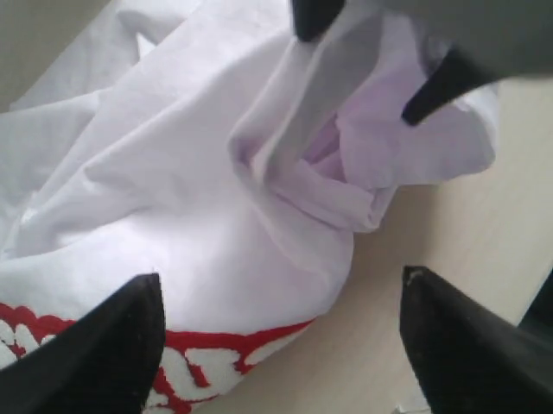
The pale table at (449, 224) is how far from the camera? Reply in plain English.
I'd estimate 9.8 in.
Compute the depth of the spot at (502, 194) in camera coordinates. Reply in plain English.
That's 9.5 in.
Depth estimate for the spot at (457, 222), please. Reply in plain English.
About 9.7 in.
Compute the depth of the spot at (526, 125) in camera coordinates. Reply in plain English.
Its depth is about 9.4 in.
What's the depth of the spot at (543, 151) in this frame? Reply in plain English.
Its depth is about 9.3 in.
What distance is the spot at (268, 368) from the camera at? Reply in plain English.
I'd say 10.7 in.
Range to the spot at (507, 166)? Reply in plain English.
Looks like 9.5 in.
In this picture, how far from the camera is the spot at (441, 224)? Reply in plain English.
The depth is 9.8 in.
